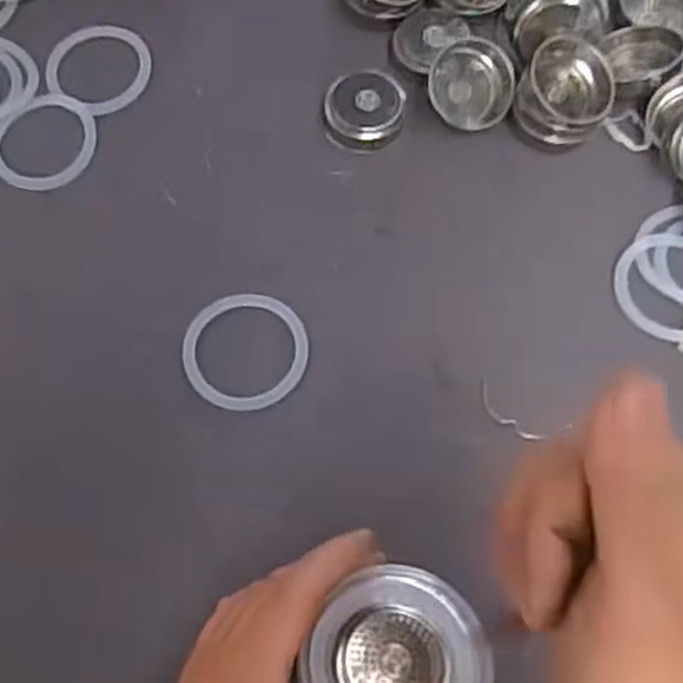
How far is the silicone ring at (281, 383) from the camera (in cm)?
41.0
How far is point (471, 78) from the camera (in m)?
0.444
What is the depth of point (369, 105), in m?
0.444
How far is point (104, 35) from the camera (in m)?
0.475
